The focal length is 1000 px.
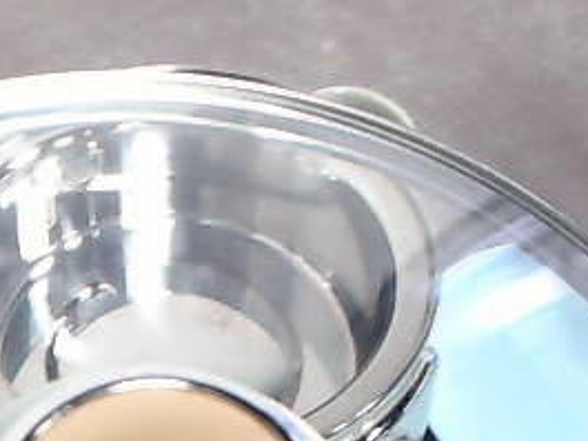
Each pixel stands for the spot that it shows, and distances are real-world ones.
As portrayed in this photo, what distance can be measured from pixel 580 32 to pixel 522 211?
652mm

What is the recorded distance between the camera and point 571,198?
27.44 inches

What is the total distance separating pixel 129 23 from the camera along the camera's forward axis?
788mm

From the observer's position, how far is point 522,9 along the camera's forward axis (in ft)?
2.725

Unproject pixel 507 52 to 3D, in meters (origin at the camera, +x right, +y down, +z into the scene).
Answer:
(0.154, -0.122, 0.795)

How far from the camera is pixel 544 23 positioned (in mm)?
821

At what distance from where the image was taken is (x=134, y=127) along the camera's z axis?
0.711ft

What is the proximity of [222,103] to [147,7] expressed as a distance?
613 millimetres

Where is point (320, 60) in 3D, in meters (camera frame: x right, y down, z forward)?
(0.018, -0.117, 0.774)

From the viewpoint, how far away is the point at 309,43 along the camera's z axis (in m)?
0.787

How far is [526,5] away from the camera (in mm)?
835

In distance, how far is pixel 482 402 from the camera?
569 millimetres

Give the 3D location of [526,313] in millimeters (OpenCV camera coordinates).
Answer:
(136, 56, 615)

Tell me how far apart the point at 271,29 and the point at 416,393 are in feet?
1.411

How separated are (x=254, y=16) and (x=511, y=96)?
20.1 cm

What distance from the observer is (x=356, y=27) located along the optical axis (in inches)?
31.64
